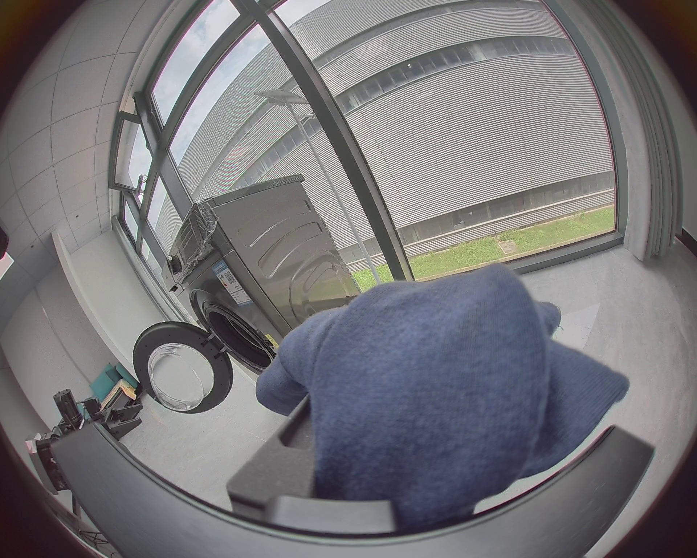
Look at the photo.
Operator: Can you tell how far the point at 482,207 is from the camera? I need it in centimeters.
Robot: 79.3cm
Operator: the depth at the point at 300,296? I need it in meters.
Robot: 0.487m
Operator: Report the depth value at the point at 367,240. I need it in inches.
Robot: 41.9in
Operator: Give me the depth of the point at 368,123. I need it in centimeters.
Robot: 73.7cm
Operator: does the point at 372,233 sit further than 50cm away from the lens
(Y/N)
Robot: Y
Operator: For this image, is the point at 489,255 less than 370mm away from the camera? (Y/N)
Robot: N
